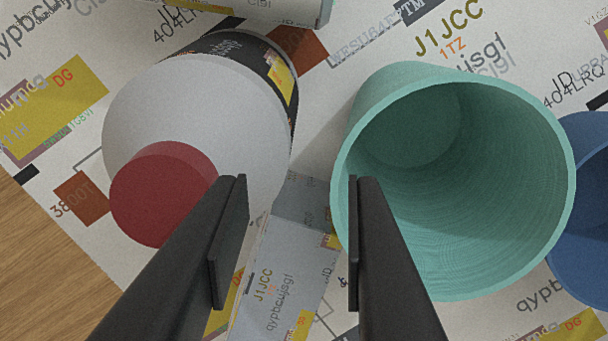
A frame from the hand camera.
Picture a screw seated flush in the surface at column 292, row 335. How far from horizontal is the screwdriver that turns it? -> 90°
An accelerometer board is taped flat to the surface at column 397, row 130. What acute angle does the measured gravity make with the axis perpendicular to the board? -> 0°
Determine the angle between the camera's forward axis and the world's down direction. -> 21°
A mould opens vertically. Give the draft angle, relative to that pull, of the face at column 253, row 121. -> 35°
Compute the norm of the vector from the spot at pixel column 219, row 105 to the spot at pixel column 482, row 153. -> 14.8 centimetres
